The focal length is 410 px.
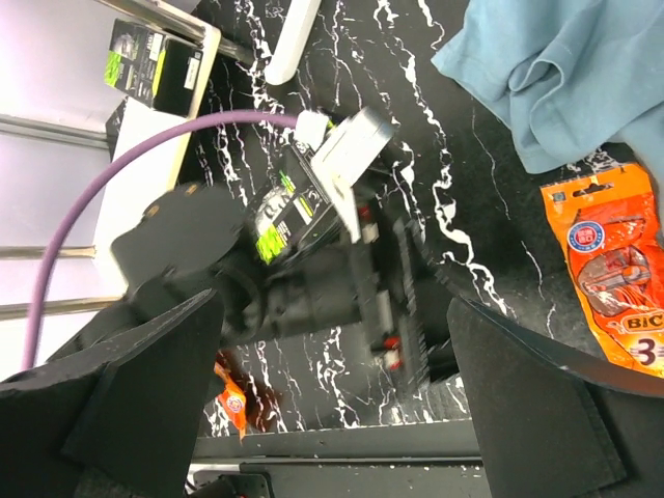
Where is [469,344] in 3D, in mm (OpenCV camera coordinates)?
(42, 29, 127)

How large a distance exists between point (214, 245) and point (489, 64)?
296 millimetres

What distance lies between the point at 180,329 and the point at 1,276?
2.780ft

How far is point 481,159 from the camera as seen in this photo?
1.256ft

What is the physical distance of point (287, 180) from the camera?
0.470m

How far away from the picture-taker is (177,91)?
21.89 inches

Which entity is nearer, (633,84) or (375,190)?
(633,84)

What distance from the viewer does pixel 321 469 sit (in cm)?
51.5

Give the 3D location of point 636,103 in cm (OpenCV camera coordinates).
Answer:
(19.9, -9.9, 26.5)

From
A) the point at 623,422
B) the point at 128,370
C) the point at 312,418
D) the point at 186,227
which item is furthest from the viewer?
the point at 312,418

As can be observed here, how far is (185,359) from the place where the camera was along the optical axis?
11.6 centimetres

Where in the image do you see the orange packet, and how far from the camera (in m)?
[612,270], 0.299 m

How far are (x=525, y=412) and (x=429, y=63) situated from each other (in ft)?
1.321

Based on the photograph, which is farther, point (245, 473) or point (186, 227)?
point (245, 473)

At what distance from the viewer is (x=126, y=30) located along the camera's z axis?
596 millimetres

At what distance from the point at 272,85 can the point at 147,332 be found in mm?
529

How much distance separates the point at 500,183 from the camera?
0.372 metres

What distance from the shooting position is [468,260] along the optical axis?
1.287 ft
